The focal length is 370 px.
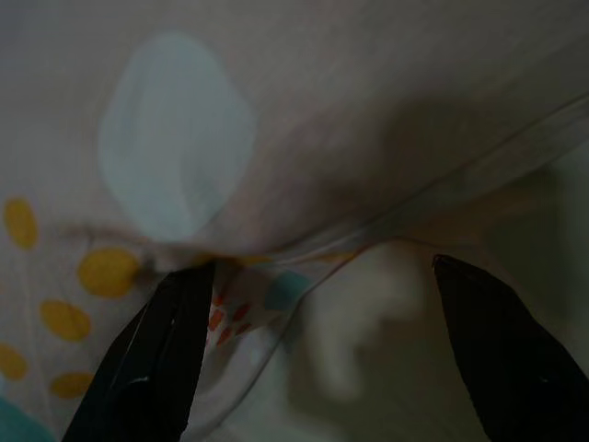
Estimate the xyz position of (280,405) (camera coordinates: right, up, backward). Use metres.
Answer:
(-0.006, -0.070, -0.138)

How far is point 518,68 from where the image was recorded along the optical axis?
68 mm

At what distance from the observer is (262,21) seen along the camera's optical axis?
0.235 feet

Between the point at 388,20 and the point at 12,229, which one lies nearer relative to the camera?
the point at 388,20

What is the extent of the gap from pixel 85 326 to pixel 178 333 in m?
0.039

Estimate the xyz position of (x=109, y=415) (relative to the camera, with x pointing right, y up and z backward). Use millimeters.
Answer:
(-30, -33, -61)

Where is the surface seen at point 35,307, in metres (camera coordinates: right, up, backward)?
(-0.069, -0.024, -0.099)

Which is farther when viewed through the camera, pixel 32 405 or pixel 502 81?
pixel 32 405

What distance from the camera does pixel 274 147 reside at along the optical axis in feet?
0.250

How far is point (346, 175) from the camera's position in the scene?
0.076 m

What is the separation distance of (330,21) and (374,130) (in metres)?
0.022

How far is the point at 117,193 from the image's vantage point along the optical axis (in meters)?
0.087

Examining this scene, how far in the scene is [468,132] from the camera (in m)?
0.074

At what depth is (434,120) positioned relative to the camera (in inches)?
2.86

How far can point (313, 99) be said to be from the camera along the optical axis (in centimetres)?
7.2

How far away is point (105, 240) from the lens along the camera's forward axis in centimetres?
9.1

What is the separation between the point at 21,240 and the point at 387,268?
0.104m

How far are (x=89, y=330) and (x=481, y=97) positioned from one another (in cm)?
10.9

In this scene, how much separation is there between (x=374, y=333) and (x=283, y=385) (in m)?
0.039

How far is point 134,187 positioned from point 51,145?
0.025 meters
